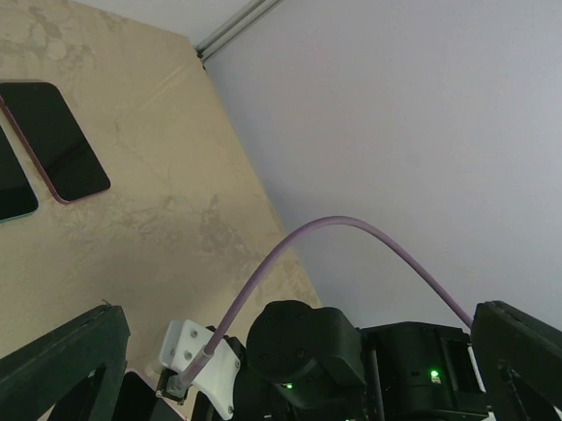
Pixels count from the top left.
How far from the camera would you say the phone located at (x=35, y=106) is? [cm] About 42.1 cm.
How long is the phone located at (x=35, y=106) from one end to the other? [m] About 0.146 m, I think.
